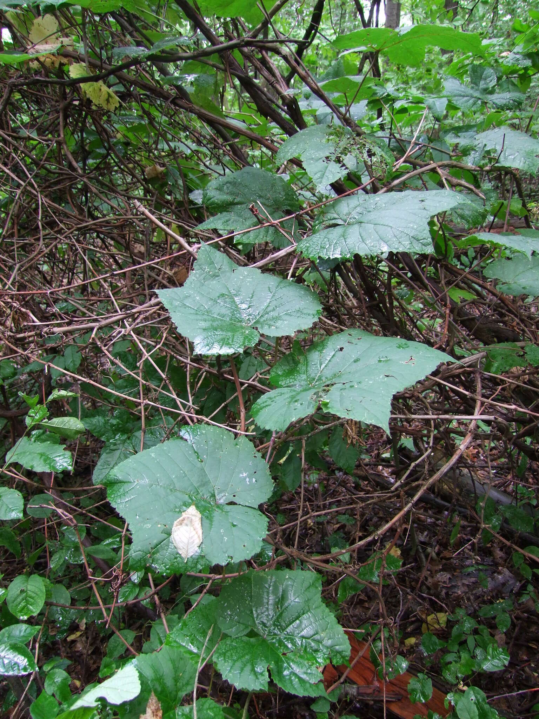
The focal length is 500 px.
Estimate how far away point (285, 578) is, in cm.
52.6
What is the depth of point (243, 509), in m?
0.482
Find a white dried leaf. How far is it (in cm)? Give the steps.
Location: (187, 532)
Edge pixels: (184, 559), (192, 504)
Apparent span = √((192 - 184)² + (559 - 504)²) = 56 px
True span ≈ 5.0 cm
Depth = focal length × true span / apparent span = 500 × 5.0 / 56 = 44.6 cm
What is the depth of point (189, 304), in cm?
59.5
